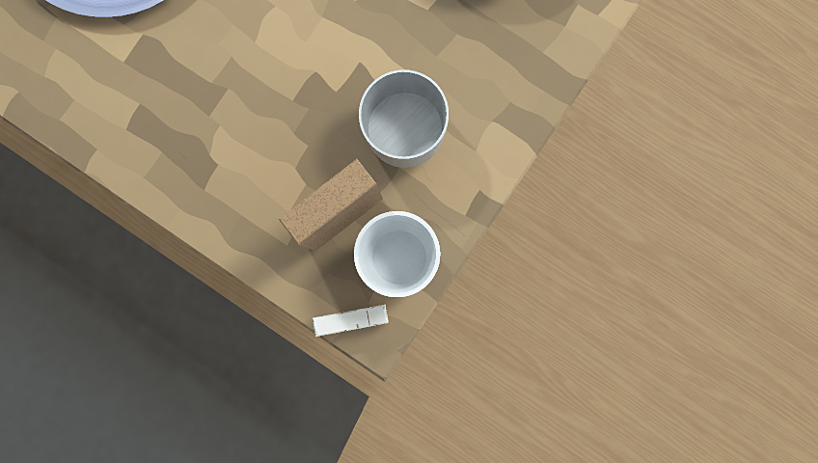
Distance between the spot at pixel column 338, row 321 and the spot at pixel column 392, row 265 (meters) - 0.055 metres
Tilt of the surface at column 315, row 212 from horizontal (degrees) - 0°
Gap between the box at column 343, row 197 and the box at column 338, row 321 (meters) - 0.047 metres
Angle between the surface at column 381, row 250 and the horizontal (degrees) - 0°
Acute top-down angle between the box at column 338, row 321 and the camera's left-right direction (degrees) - 11°
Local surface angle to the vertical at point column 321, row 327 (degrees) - 90°
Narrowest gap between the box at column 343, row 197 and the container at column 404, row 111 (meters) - 0.015 metres
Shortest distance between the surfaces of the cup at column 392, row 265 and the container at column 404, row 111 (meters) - 0.036 metres
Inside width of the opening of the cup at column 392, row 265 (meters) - 0.050 metres
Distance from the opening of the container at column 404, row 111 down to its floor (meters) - 0.054 metres
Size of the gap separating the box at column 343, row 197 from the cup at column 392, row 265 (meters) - 0.013 metres
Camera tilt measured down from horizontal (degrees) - 86°
